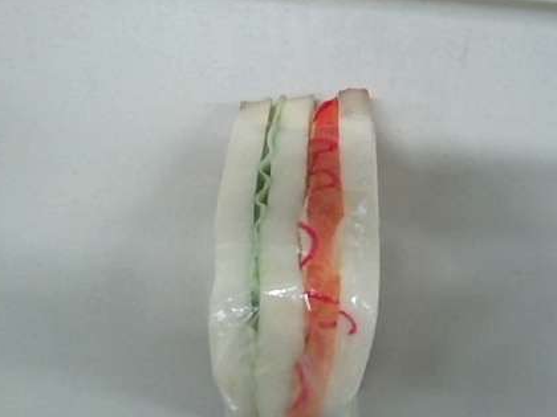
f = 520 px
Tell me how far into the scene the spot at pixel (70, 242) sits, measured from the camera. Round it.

Estimated at 23 centimetres.

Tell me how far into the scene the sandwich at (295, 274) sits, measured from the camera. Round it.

Estimated at 13 centimetres.

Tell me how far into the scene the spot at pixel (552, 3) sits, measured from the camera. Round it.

Estimated at 18 centimetres.

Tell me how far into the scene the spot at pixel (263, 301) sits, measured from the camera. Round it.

Estimated at 13 centimetres.

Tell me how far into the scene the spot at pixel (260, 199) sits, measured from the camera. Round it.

Estimated at 15 centimetres.

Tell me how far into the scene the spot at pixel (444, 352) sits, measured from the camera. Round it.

Estimated at 22 centimetres.

